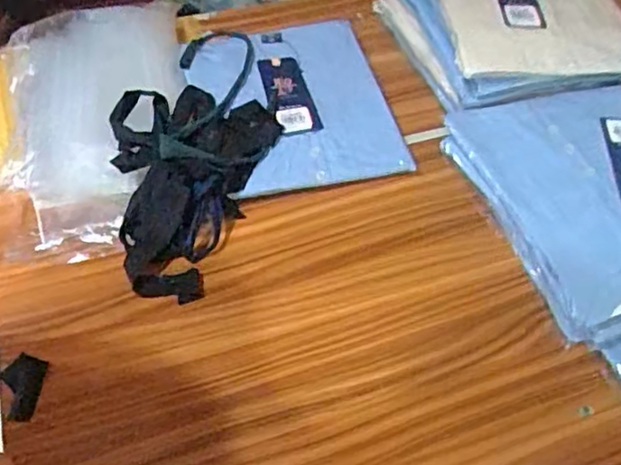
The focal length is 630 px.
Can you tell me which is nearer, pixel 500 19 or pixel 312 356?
pixel 312 356

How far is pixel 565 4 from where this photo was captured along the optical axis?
667mm

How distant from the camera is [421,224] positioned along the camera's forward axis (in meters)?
0.62

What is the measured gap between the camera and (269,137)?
655mm

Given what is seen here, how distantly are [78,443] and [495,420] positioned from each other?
1.073ft

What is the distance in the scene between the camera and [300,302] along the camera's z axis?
569 millimetres

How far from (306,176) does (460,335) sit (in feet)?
0.72

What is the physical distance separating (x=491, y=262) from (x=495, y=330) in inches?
2.86

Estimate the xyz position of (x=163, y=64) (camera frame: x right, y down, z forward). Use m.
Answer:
(-0.161, -0.185, 0.696)

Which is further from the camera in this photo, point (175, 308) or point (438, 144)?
point (438, 144)

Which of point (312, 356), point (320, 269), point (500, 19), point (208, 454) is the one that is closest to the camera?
point (208, 454)

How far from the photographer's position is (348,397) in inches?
20.40

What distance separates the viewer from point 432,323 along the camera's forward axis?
1.841 ft

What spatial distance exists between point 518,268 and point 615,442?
6.62 inches

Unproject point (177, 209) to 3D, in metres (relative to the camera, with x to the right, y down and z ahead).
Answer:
(-0.125, -0.022, 0.596)

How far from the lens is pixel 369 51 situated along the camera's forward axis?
0.80m

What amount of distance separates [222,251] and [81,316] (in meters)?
0.14

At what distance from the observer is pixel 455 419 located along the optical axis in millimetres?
506

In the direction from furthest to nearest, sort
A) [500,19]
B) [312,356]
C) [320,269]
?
[500,19] > [320,269] > [312,356]

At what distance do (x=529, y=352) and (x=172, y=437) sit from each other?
11.95 inches

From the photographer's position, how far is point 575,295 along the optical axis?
20.60 inches

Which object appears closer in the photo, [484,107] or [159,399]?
[159,399]

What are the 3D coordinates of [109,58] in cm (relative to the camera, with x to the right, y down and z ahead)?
(-22.1, -19.2, 69.7)
